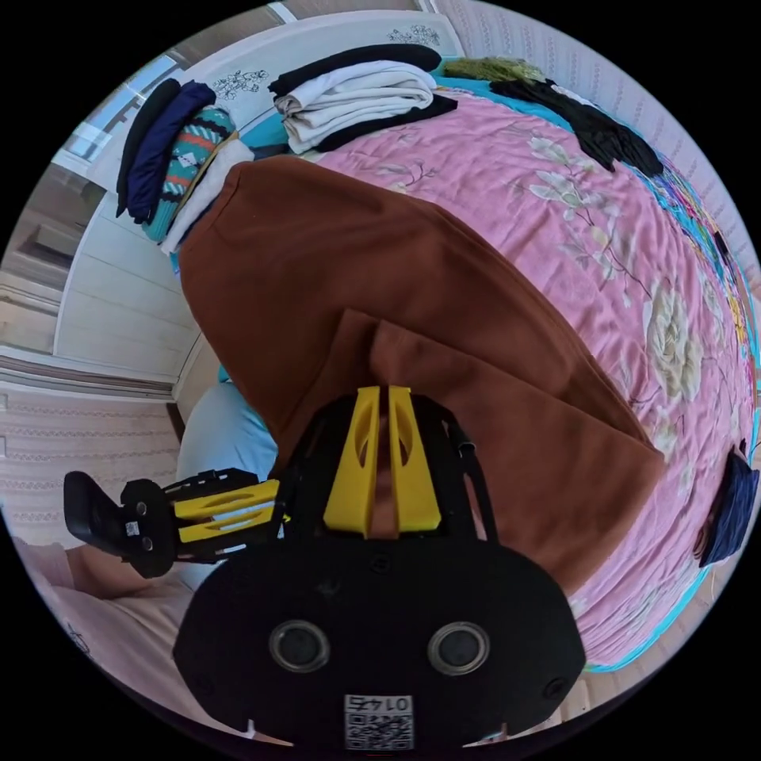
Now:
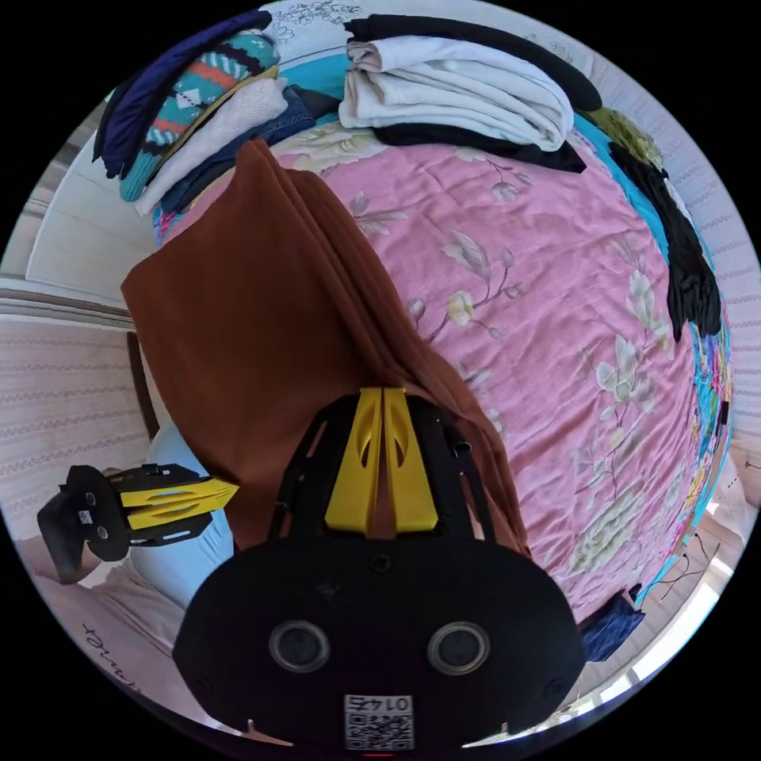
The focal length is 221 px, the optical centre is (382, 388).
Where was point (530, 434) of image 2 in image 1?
[500, 235]
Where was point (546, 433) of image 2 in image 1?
[515, 232]
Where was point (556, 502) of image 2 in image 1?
[581, 295]
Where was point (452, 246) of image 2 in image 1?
[381, 170]
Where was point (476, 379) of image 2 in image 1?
hidden
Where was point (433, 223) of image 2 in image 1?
[367, 169]
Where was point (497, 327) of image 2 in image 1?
[428, 188]
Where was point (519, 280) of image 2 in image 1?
[432, 167]
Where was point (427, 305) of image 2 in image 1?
hidden
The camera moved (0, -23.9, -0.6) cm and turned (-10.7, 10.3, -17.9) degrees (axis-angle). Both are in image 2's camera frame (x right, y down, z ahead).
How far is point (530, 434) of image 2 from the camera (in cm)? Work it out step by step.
Match in image 1: (500, 235)
Lens distortion: too large to triangulate
Depth by eye ≈ 22.0 cm
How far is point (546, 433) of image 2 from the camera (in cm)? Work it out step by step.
Match in image 1: (515, 232)
Lens distortion: too large to triangulate
Depth by eye ≈ 22.0 cm
